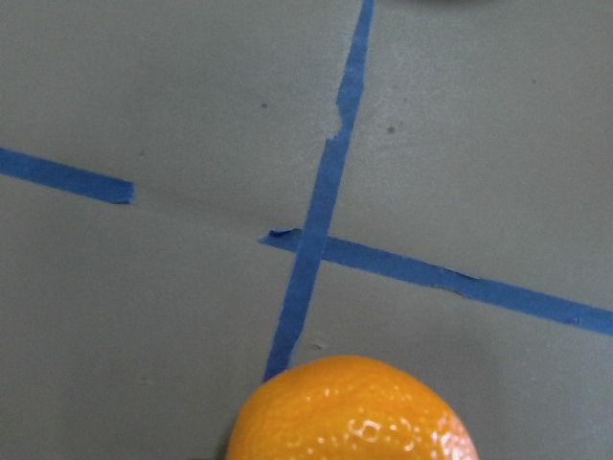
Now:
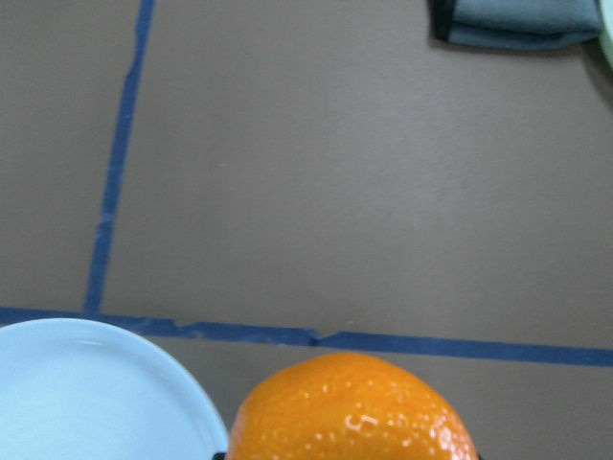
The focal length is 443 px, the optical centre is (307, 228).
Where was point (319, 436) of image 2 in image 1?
moved
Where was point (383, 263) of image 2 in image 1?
out of view
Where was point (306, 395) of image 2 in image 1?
moved
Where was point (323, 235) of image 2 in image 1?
out of view
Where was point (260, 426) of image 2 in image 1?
moved
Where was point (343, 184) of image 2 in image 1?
out of view
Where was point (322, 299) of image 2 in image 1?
out of view
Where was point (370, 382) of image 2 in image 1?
moved
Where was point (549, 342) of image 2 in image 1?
out of view
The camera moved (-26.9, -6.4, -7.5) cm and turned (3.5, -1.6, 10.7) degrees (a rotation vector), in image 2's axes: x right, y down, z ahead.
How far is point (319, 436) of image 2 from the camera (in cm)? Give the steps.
Match in image 1: it moved, so can't triangulate
Depth by eye ≈ 14.1 cm
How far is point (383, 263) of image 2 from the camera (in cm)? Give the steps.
Match in image 1: out of view, so can't triangulate
Depth by eye ≈ 26.0 cm
